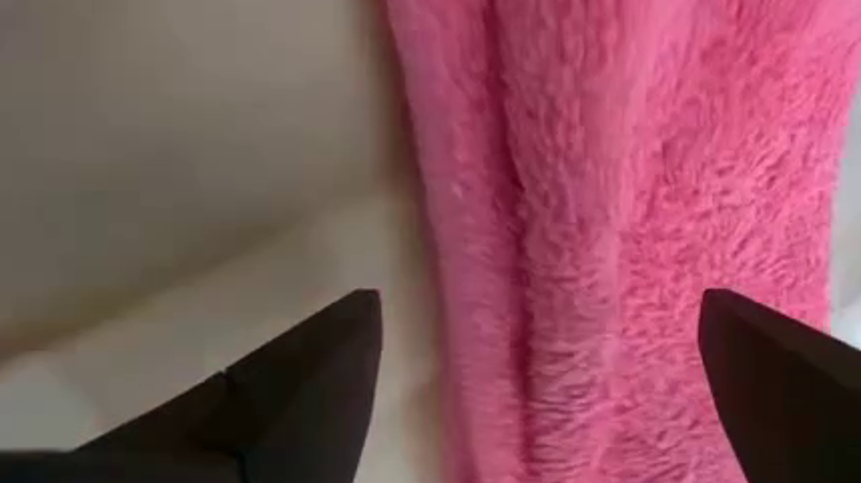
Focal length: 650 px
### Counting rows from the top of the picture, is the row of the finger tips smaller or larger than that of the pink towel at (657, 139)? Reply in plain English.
The row number is larger for the finger tips.

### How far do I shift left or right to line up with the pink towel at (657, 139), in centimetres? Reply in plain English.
The left/right gap between the gripper fingers and the pink towel at (657, 139) measures 2.1 centimeters to the right.

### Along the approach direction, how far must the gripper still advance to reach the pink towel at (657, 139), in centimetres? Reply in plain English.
Moving straight along its axis, the tool tip reaches the level of the pink towel at (657, 139) after 2.5 centimeters.

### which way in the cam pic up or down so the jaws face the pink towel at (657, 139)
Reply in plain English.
In the gripper's camera frame, the direction toward the pink towel at (657, 139) is up.

